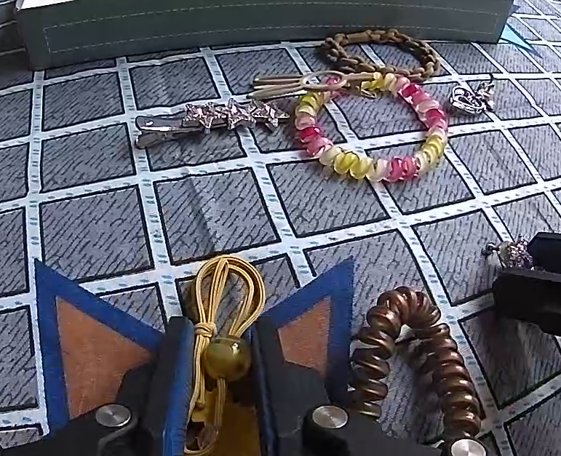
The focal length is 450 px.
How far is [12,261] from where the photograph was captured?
13.3 cm

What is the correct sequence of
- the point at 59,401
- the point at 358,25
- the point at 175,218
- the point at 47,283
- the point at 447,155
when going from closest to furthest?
the point at 59,401 < the point at 47,283 < the point at 175,218 < the point at 447,155 < the point at 358,25

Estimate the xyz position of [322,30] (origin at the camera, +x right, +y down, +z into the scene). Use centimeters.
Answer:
(2.5, -10.5, 22.3)

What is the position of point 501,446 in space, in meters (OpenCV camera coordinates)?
(0.072, 0.068, 0.118)

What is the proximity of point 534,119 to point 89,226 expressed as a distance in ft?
0.74

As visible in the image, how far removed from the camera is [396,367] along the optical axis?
0.430 feet

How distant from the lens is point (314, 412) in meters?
0.08

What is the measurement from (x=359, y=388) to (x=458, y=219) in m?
0.08

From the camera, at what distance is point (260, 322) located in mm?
115

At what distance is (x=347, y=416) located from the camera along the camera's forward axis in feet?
0.26

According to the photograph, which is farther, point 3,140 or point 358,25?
point 358,25

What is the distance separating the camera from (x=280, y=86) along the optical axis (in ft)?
0.61

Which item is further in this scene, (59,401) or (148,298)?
(148,298)

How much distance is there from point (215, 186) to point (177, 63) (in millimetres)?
82

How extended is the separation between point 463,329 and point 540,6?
34.5cm

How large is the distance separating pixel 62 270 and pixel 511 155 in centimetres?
19.8

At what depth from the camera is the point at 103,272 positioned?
13.7cm

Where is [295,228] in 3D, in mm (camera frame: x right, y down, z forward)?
(5, 0, 155)

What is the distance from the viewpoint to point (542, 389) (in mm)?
130

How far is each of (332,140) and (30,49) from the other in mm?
151

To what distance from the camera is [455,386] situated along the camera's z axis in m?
0.12

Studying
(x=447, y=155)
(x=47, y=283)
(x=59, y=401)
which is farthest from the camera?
(x=447, y=155)

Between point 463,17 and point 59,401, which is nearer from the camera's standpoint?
point 59,401
